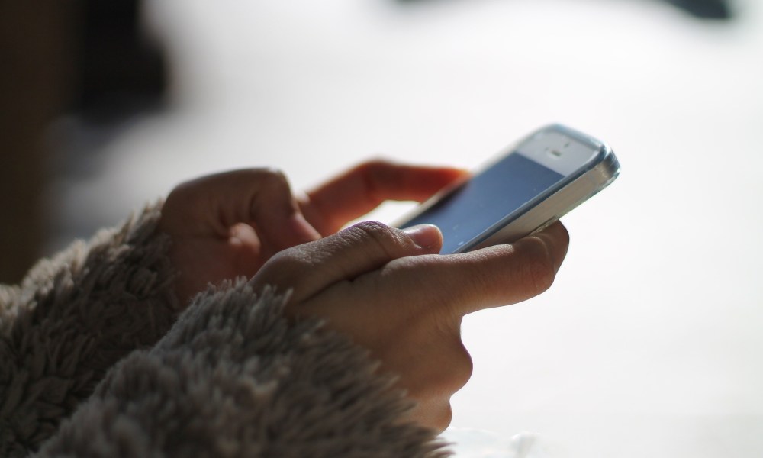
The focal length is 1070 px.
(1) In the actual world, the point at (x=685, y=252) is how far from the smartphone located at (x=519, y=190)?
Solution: 19.3 cm
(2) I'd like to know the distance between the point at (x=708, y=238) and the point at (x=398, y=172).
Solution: 19.4 cm
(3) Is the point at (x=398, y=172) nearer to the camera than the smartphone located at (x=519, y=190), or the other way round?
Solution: the smartphone located at (x=519, y=190)
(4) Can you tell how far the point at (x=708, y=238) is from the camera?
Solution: 61.3 cm
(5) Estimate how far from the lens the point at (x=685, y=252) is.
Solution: 60.7 cm
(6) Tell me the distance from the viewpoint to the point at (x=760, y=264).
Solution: 58.1 cm
